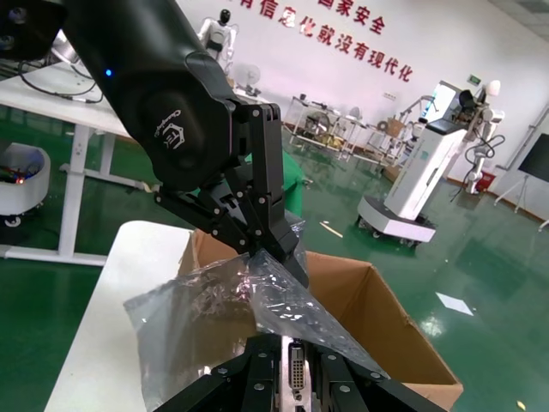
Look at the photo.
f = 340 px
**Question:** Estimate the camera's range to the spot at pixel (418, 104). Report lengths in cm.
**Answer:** 676.6 cm

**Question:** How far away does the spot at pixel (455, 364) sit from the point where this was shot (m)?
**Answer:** 1.912 m

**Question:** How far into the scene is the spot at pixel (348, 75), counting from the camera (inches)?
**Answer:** 251.8 in

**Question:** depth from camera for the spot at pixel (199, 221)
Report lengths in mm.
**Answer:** 240 mm

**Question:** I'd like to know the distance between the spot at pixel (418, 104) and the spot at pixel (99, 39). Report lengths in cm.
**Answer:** 749.1 cm

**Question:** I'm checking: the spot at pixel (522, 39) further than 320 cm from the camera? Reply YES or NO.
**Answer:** YES

